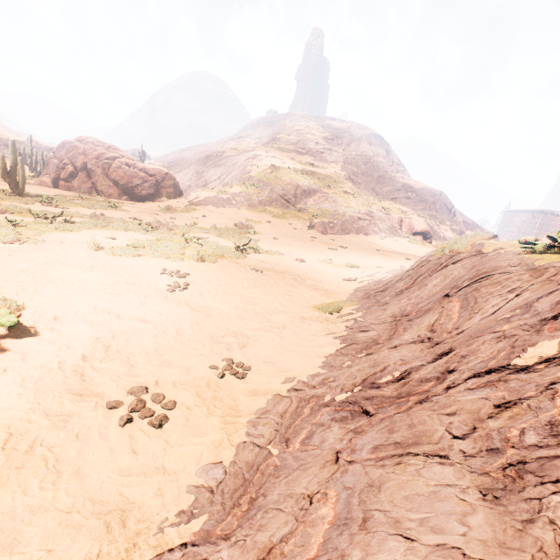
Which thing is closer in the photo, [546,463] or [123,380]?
[546,463]

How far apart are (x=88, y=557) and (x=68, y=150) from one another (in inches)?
1227

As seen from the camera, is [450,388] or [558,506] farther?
[450,388]

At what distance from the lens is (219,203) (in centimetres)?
2536

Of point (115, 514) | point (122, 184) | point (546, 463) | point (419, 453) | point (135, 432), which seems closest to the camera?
point (546, 463)

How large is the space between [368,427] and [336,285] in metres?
7.24

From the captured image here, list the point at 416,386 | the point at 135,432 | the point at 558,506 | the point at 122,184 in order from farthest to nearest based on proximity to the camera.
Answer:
the point at 122,184
the point at 135,432
the point at 416,386
the point at 558,506

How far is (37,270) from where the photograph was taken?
254 inches

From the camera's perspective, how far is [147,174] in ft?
82.4

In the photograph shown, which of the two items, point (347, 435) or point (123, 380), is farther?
point (123, 380)

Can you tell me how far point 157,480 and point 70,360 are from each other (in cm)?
236

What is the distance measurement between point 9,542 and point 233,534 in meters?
1.48

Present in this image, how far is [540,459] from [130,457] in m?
2.96

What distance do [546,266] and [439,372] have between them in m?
2.02

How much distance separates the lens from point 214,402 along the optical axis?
3.30 metres

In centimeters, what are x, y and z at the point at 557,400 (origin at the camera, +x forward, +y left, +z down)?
(159, -158, 68)

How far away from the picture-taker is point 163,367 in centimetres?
392

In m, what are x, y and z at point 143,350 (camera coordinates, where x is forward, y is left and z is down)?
(4.25, 2.08, 1.07)

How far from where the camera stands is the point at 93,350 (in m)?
4.05

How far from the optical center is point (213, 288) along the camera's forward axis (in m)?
7.43

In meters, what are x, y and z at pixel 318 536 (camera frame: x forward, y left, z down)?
(1.41, -0.20, 1.30)

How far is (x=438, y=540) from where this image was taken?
117 centimetres

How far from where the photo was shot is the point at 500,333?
262 cm
